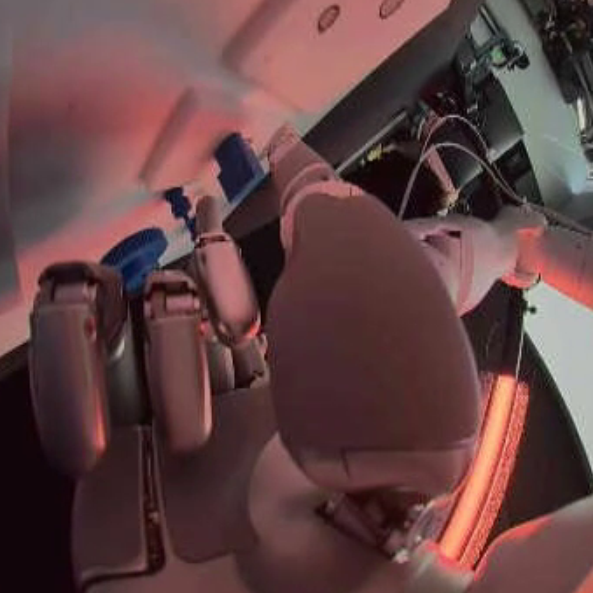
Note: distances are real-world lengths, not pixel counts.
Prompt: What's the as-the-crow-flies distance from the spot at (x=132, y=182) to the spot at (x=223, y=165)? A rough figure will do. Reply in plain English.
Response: From the spot at (x=132, y=182) to the spot at (x=223, y=165) it is 5 centimeters.

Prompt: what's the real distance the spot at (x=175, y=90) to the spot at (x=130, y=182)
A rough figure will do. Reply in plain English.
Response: The straight-line distance between the spot at (x=175, y=90) and the spot at (x=130, y=182) is 5 centimeters.

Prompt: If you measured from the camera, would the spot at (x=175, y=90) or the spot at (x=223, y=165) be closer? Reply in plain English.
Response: Measured from the camera, the closer of the spot at (x=175, y=90) and the spot at (x=223, y=165) is the spot at (x=175, y=90).

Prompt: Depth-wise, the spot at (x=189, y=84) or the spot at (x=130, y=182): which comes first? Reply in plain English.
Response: Between the spot at (x=189, y=84) and the spot at (x=130, y=182), the one closer to the camera is the spot at (x=189, y=84).

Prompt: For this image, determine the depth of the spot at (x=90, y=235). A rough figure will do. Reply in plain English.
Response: From the viewpoint of this photo, the spot at (x=90, y=235) is 10 centimeters away.

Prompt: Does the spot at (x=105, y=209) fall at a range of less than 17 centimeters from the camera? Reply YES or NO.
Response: YES

